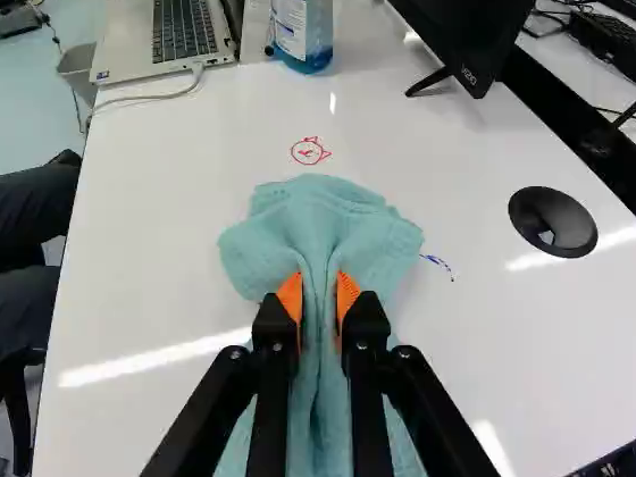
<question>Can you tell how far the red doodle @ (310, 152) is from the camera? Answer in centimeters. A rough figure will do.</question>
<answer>Around 34 centimeters.</answer>
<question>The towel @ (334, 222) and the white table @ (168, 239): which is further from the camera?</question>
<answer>The white table.</answer>
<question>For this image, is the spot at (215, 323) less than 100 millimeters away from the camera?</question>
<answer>No.</answer>
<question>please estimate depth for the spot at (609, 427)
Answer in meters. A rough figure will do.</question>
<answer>Around 0.20 meters.</answer>
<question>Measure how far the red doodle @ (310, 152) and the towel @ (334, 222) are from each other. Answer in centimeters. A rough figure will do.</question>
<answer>Around 15 centimeters.</answer>
